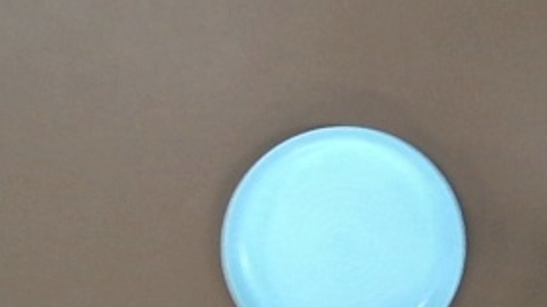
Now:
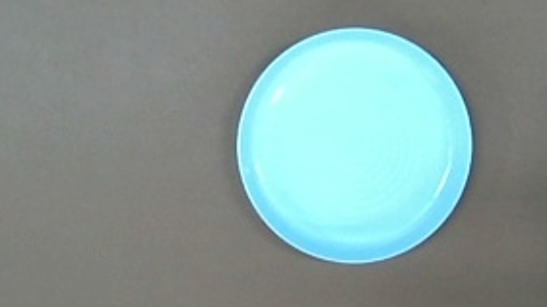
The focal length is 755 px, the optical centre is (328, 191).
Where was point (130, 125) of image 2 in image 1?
[126, 167]
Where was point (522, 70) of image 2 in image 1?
[530, 211]
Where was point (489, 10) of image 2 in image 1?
[512, 144]
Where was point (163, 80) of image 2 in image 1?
[170, 131]
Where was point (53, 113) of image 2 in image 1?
[52, 135]
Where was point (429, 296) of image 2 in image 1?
out of view
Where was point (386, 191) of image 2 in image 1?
[365, 297]
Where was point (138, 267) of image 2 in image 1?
out of view
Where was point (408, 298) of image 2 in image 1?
out of view
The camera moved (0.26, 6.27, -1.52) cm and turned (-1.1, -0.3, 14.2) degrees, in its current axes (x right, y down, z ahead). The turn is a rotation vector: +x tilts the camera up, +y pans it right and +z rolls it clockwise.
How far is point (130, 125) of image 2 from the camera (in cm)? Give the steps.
Match in image 1: (126, 167)
Lens distortion: small
Corrected for the turn = (126, 167) rotated by (1.1, 0.3, -14.2) degrees = (129, 202)
Shift in y = 202 - 125 = 77 px
Pixels from centre = 202 - 191 = 11 px
Depth = (focal length × move down - pixels from centre × move ahead) / shift = (755 × 6.27 - 11 × (-1.52)) / 77 = (4733.85 - (-16.72)) / 77 = 4750.57 / 77 = 61.7 cm
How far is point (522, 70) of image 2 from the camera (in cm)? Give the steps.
Match in image 1: (530, 211)
Lens distortion: small
Corrected for the turn = (530, 211) rotated by (1.1, 0.3, -14.2) degrees = (531, 146)
Shift in y = 146 - 70 = 76 px
Pixels from centre = 146 - 191 = -45 px
Depth = (focal length × move down - pixels from centre × move ahead) / shift = (755 × 6.27 - (-45) × (-1.52)) / 76 = (4733.85 - 68.4) / 76 = 4665.45 / 76 = 61.4 cm
